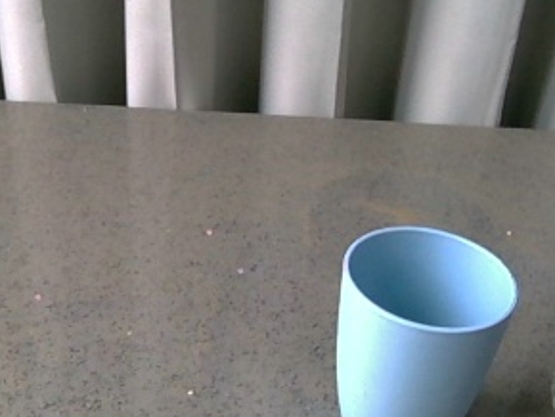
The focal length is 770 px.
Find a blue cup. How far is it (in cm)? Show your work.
Location: (421, 343)
Edges: (338, 313), (485, 376)
Apparent size = sqrt((485 - 338)**2 + (376 - 313)**2) = 160 px
Actual size ~ 7.0 cm
Distance = focal length * actual size / apparent size = 770 * 7.0 / 160 = 33.7 cm
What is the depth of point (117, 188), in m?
0.615
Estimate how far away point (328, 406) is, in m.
0.416
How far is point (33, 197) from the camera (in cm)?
60.3
